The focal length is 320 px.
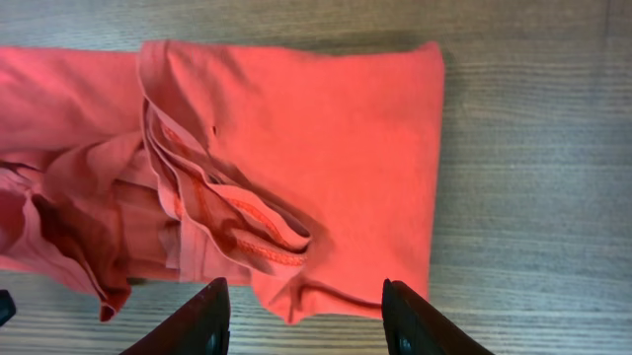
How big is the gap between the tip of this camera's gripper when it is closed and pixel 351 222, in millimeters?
84

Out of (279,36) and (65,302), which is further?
(65,302)

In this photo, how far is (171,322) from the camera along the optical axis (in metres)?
0.07

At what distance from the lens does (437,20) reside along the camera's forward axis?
0.19 meters

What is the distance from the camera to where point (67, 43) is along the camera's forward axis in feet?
0.71

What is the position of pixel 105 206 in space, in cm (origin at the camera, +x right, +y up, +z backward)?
(-14.3, -2.1, -21.9)

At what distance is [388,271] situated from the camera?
0.18m

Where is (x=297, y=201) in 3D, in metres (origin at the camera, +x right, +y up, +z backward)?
(-0.008, -0.014, -0.179)

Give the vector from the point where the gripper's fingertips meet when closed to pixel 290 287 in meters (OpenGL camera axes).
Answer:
(-0.012, -0.029, -0.088)

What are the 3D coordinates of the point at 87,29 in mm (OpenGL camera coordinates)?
(-151, 99, -212)

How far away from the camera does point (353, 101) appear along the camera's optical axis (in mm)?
171

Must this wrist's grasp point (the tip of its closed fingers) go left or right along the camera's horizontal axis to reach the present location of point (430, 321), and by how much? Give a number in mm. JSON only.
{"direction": "right", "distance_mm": 25}

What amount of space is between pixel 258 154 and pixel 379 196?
71mm

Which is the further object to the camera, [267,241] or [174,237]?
[174,237]

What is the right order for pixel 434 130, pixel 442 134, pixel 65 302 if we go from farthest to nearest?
pixel 65 302 → pixel 442 134 → pixel 434 130

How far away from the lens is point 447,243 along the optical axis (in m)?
0.20

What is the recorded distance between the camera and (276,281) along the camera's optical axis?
0.17m

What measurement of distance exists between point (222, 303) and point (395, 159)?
0.385 ft

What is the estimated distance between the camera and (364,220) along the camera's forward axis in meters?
0.17

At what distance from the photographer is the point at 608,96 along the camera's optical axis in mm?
183

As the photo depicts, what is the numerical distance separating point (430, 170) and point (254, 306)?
0.15 metres

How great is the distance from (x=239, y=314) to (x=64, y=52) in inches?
8.33

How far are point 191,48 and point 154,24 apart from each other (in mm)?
59

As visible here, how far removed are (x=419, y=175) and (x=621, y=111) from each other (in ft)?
0.42

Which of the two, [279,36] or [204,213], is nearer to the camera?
[204,213]

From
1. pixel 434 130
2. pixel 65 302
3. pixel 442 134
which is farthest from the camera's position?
pixel 65 302

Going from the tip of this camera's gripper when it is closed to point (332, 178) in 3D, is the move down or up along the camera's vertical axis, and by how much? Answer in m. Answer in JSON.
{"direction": "up", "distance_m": 0.034}
